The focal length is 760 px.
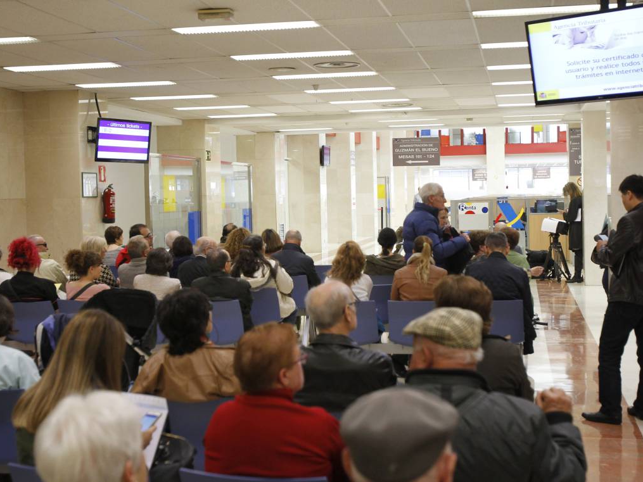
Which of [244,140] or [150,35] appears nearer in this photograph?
[150,35]

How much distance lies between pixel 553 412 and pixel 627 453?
2.65 meters

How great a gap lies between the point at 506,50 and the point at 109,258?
16.6 feet

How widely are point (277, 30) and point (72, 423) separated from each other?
6271 millimetres

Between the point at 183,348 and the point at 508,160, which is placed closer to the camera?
the point at 183,348

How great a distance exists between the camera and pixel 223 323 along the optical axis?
18.3ft

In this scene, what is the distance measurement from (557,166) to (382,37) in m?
36.6

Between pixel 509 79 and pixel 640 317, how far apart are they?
6.60m

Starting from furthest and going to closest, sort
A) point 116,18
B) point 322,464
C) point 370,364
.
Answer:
1. point 116,18
2. point 370,364
3. point 322,464

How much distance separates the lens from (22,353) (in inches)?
127

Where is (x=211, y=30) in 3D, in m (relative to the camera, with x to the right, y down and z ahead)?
(-1.04, -1.99, 7.18)

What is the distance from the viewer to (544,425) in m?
2.00

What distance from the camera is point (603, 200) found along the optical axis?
13.5 metres

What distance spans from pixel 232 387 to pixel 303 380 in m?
0.76

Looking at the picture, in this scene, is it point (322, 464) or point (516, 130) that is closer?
point (322, 464)

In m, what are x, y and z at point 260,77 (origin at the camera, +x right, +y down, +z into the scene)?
(-0.81, -2.19, 10.17)

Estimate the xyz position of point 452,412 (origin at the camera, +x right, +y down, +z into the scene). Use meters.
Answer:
(0.22, 0.28, 1.26)

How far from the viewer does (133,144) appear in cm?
1142

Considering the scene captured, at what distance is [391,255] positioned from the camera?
24.4 feet

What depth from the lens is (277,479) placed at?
6.49 ft

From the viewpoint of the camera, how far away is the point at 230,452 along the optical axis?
7.22ft

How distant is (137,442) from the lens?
1508 millimetres

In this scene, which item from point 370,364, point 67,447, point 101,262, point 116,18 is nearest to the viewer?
point 67,447
